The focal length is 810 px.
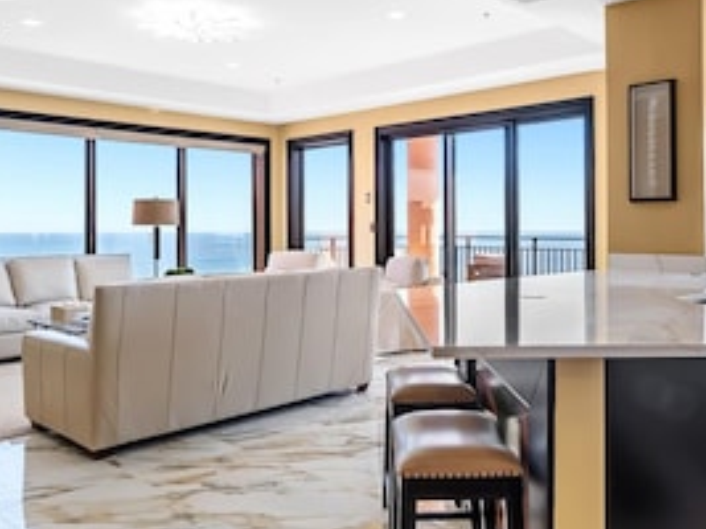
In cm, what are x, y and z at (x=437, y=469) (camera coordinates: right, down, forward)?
(21, 50, 207)

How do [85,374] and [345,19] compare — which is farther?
[345,19]

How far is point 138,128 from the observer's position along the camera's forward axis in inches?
369

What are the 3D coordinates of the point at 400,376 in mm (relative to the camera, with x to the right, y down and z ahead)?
(183, 405, 3083)

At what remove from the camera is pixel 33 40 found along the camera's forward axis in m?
7.15

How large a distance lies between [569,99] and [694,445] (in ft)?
19.1

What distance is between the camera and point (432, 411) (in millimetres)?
2616

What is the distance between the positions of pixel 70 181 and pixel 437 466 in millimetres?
7762

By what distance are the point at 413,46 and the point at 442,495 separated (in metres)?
5.78

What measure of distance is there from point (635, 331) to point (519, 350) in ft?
1.41

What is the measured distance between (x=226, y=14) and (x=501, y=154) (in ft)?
11.3

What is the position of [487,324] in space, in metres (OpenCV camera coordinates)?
(0.37, 0.15, 2.23)

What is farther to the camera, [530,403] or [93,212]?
[93,212]

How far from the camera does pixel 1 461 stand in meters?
4.24

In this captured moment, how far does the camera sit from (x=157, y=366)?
14.2 ft

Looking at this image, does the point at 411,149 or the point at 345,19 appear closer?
the point at 345,19

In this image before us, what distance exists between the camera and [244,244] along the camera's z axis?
10821 millimetres

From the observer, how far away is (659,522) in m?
2.13

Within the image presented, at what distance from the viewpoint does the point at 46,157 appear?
28.7ft

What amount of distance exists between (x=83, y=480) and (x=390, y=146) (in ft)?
20.5

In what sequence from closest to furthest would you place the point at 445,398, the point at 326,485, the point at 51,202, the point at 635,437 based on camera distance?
the point at 635,437, the point at 445,398, the point at 326,485, the point at 51,202

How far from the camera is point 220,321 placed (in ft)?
15.1

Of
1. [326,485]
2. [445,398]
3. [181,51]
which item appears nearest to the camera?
[445,398]
